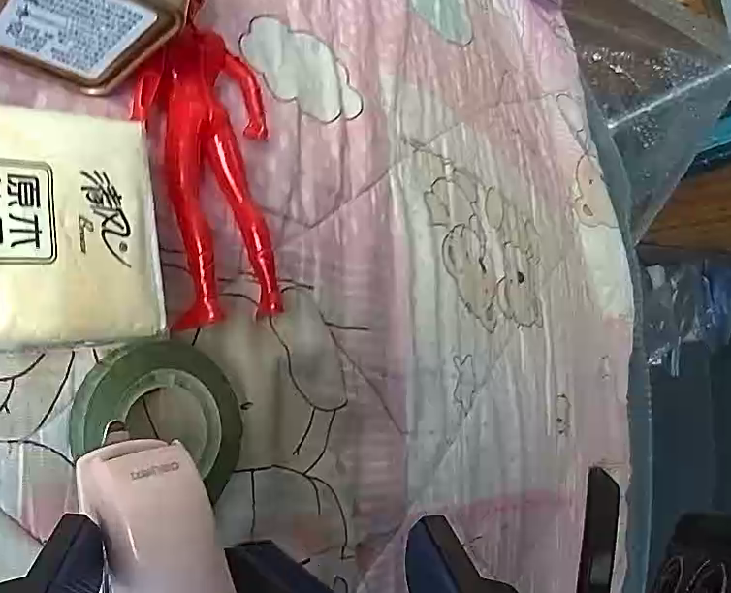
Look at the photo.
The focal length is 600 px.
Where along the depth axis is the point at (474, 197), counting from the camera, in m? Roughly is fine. 0.34 metres.
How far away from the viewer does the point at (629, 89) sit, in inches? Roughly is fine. 29 inches.
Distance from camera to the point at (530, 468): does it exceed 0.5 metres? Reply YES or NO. NO.
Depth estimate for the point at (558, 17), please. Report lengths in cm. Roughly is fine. 55 centimetres.
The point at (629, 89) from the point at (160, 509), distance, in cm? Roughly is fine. 83 centimetres.
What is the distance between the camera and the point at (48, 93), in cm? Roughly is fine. 14 centimetres.
